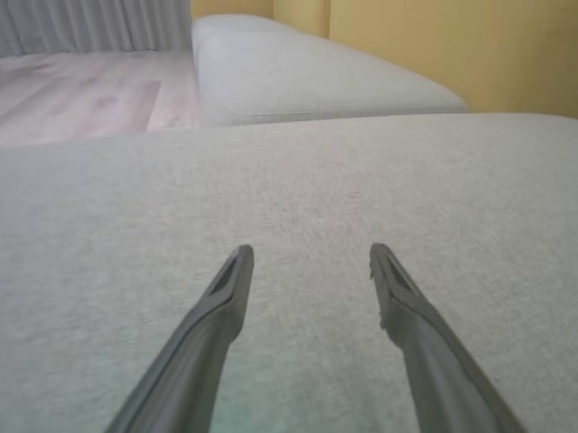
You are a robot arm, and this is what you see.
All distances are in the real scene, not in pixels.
Quick check: how far is pixel [227, 79] from pixel [356, 236]?
23.4 inches
How far away from the viewer does pixel [356, 236] sit?
6.9 inches
From where this photo was taken, how far away is pixel [227, 79]?
25.7 inches
